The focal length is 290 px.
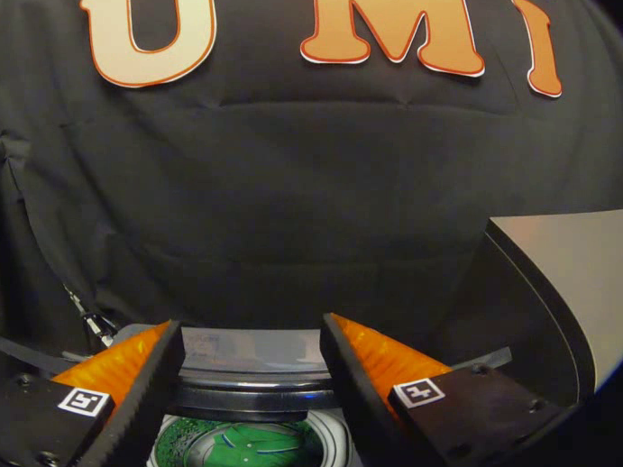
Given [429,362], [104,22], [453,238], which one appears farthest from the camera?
[453,238]

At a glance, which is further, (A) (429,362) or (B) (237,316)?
(B) (237,316)

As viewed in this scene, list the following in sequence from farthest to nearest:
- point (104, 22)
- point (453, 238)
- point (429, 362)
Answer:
point (453, 238) > point (104, 22) > point (429, 362)

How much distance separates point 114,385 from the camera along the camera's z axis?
0.242 ft

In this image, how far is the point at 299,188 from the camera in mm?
558

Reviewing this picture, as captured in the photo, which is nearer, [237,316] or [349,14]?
[349,14]

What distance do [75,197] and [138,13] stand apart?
0.515 meters

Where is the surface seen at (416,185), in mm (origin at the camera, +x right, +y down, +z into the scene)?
(220, -106, 567)

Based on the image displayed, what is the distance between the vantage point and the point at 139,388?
78 millimetres

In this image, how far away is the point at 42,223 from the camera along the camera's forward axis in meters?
0.477

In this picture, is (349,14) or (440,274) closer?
(349,14)

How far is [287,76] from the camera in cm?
43.4

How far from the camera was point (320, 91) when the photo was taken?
1.491ft

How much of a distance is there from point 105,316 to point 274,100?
2.830 ft

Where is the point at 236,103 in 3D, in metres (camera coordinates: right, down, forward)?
(-0.125, -0.266, 0.457)

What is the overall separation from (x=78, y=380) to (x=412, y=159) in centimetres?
59.4

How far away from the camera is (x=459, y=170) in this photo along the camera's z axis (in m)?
0.552

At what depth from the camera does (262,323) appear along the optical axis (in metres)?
0.768

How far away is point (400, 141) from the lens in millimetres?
514

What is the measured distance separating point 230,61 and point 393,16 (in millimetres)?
323

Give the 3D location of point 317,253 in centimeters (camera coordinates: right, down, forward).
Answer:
(1.5, 5.1, 64.3)

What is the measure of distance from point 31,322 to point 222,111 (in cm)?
83.8

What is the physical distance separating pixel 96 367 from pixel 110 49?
61.8cm
